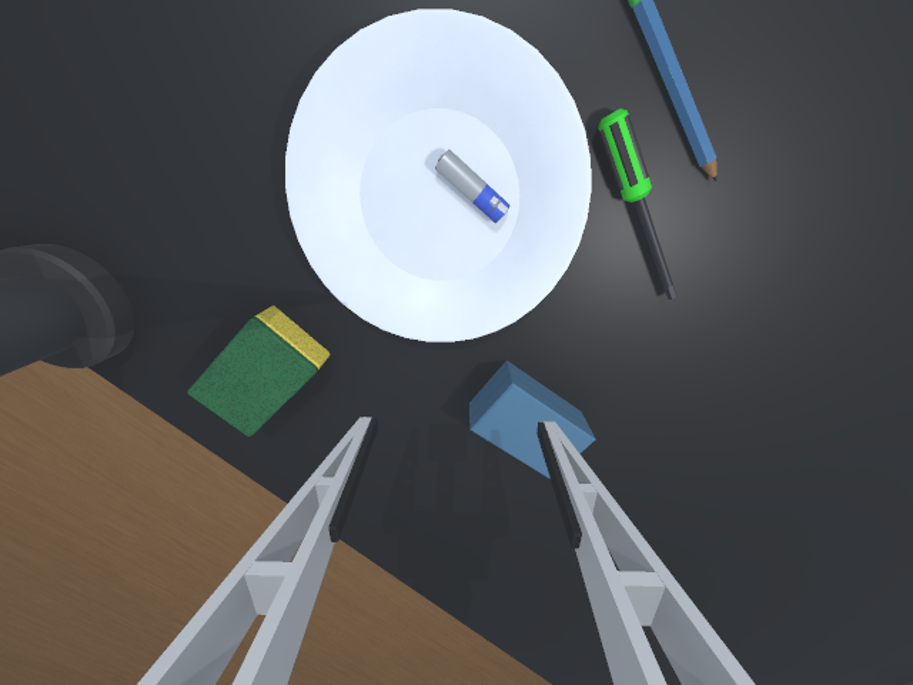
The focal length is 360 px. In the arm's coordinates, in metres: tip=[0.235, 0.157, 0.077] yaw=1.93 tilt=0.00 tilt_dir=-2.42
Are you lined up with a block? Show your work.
Block: at (518, 415)
Spot straight below the gripper: (460, 299)
Gap right in the picture: about 0.044 m
Gap up in the picture: about -0.077 m
Picture right, in the arm's axes = (cos(yaw), sin(yaw)) = (cos(1.93), sin(1.93)) = (-0.352, 0.936)
Picture up, in the arm's axes = (-sin(yaw), cos(yaw)) = (-0.936, -0.352)
Move = gap right * picture right + gap up * picture up = 0.044 * (-0.352, 0.936) + (-0.077) * (-0.936, -0.352) = (0.057, 0.068) m
New position = tip + move = (0.235, 0.157) + (0.057, 0.068) = (0.292, 0.225) m
Length of the move = sqrt(0.057^2 + 0.068^2) = 0.089 m
Lined up (within 0.02 m)? 0.089 >= 0.02, so no
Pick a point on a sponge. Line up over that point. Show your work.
Sponge: at (258, 371)
Spot straight below the gripper: (460, 299)
Gap right in the picture: about -0.142 m
Gap up in the picture: about -0.050 m
Picture right, in the arm's axes = (cos(yaw), sin(yaw)) = (cos(1.93), sin(1.93)) = (-0.352, 0.936)
Picture up, in the arm's axes = (-sin(yaw), cos(yaw)) = (-0.936, -0.352)
Move = gap right * picture right + gap up * picture up = -0.142 * (-0.352, 0.936) + (-0.050) * (-0.936, -0.352) = (0.097, -0.115) m
New position = tip + move = (0.235, 0.157) + (0.097, -0.115) = (0.332, 0.042) m
Length of the move = sqrt(0.097^2 + (-0.115)^2) = 0.150 m
Already lined up (within 0.02 m)? 0.150 >= 0.02, so no
